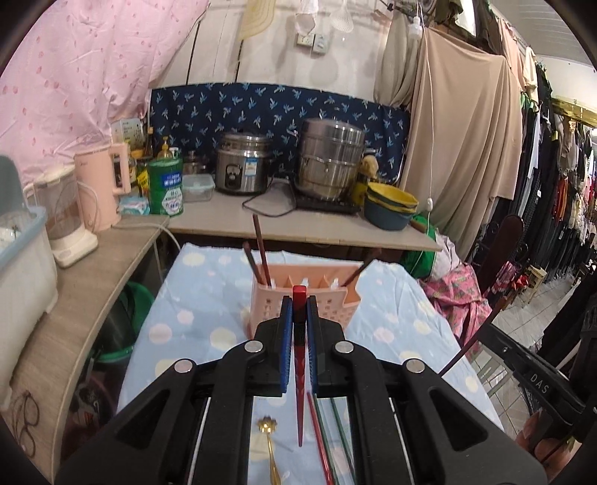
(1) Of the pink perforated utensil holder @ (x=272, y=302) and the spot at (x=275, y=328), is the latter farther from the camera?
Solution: nope
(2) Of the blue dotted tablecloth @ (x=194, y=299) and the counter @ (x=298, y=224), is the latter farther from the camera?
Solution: yep
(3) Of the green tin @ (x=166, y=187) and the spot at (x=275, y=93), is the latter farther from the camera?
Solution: yep
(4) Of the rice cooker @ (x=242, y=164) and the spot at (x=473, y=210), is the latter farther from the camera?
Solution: yep
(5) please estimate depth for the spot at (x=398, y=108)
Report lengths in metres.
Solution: 1.072m
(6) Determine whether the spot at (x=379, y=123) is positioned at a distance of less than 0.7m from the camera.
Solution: nope
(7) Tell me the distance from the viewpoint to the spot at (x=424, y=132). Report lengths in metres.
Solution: 1.002m
